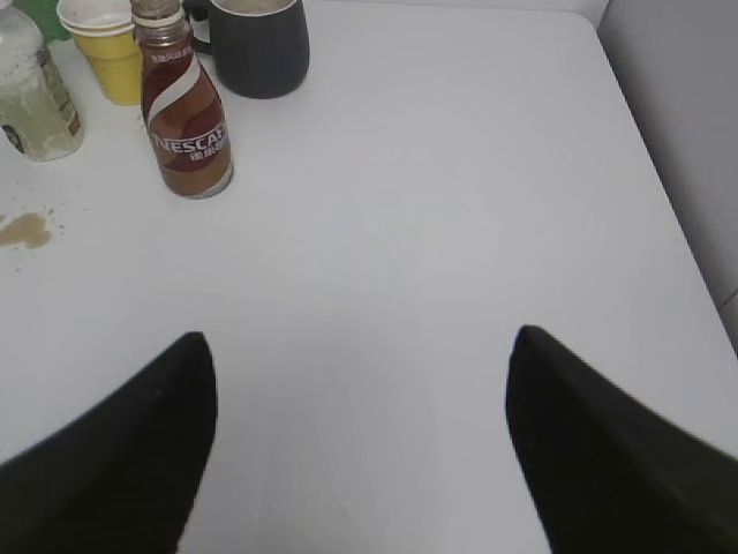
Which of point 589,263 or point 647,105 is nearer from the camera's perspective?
point 589,263

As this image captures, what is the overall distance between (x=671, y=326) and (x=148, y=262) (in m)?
0.375

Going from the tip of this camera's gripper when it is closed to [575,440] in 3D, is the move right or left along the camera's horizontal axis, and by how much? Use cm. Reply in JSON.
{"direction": "right", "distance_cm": 3.3}

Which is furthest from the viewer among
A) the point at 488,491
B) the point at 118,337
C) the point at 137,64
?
the point at 137,64

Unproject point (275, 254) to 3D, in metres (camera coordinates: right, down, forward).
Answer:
(-0.072, -0.001, 0.420)

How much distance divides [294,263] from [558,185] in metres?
0.231

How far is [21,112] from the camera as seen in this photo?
41.8 centimetres

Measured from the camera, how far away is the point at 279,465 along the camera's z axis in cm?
33.1

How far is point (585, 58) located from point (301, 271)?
0.384 m

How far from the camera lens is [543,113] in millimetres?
530

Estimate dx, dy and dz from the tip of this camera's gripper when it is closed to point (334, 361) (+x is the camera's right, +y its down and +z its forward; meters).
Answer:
(-0.023, 0.044, 0.250)

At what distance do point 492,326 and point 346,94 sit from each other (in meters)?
0.267

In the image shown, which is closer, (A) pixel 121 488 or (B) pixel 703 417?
(A) pixel 121 488

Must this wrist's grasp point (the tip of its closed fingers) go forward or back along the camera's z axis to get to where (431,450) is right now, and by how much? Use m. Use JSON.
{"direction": "forward", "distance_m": 0.220}

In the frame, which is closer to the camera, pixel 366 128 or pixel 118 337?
pixel 118 337

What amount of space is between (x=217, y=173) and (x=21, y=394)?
0.635 feet

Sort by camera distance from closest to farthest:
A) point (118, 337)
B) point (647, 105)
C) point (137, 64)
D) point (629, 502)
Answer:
1. point (629, 502)
2. point (118, 337)
3. point (137, 64)
4. point (647, 105)

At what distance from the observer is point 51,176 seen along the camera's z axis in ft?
1.489

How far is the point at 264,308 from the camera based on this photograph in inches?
15.44

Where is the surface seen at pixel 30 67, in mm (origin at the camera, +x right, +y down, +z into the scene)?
(-240, -133, 401)

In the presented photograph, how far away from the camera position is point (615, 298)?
41.2cm

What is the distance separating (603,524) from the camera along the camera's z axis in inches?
3.16

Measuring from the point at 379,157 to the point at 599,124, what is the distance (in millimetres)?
209

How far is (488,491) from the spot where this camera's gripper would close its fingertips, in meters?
0.245

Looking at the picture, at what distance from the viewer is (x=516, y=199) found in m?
0.464

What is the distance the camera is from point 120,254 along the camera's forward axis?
41.3 centimetres

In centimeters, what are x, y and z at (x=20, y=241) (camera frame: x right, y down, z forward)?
(-25.5, -1.1, 41.5)
